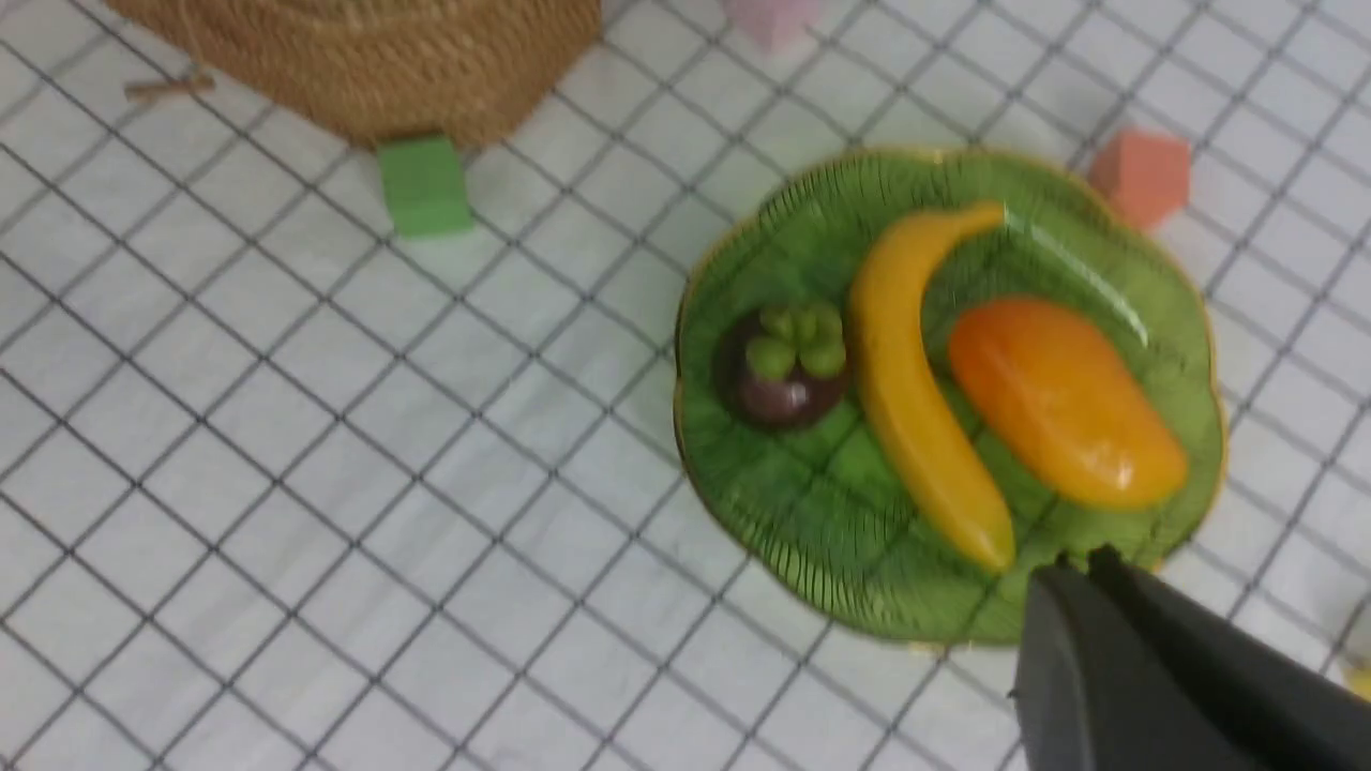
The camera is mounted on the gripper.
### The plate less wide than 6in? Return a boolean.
False

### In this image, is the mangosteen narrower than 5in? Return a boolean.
True

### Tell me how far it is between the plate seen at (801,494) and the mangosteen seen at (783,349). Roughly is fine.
About 3in

